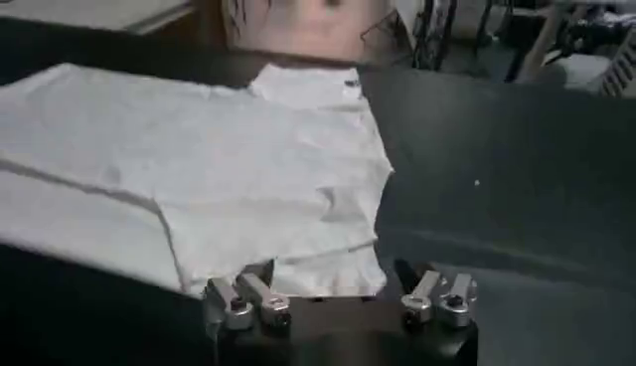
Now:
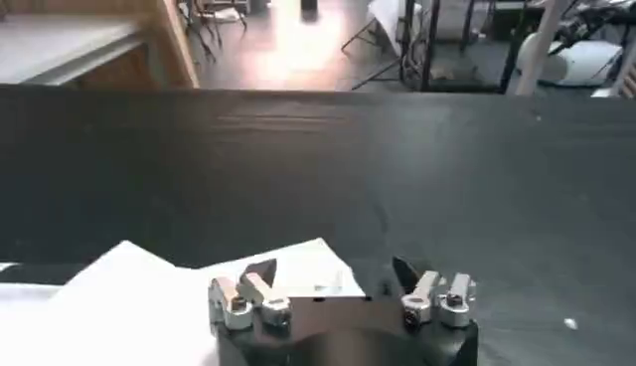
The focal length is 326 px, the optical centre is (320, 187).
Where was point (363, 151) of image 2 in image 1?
[377, 99]
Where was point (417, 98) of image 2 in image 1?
[419, 73]
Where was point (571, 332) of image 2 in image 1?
[475, 185]
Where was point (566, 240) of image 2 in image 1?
[488, 152]
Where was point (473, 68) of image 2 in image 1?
[482, 68]
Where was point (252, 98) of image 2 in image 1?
[301, 60]
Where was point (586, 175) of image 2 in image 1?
[513, 126]
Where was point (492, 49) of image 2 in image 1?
[503, 53]
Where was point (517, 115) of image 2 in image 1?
[483, 90]
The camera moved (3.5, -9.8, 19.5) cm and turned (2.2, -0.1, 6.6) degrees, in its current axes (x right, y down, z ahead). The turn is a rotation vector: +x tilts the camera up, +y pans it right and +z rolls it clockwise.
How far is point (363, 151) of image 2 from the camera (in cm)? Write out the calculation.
In image 1: (377, 99)
Lens distortion: small
With the camera's turn undone = (377, 99) rotated by (-2.2, 0.1, -6.6) degrees = (367, 106)
Disparity in y = 106 - 151 = -45 px
Pixels from centre = 106 - 187 = -81 px
Depth = (focal length * move down - pixels from centre * move ahead) / disparity = (326 * (-9.8) - (-81) * 19.5) / (-45) = (-3194.8 - (-1579.5)) / (-45) = -1615.3 / (-45) = 35.9 cm
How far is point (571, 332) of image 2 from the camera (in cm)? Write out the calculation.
In image 1: (475, 185)
Lens distortion: small
With the camera's turn undone = (475, 185) rotated by (-2.2, 0.1, -6.6) degrees = (475, 180)
Disparity in y = 180 - 332 = -152 px
Pixels from centre = 180 - 187 = -7 px
Depth = (focal length * move down - pixels from centre * move ahead) / disparity = (326 * (-9.8) - (-7) * 19.5) / (-152) = (-3194.8 - (-136.5)) / (-152) = -3058.3 / (-152) = 20.1 cm
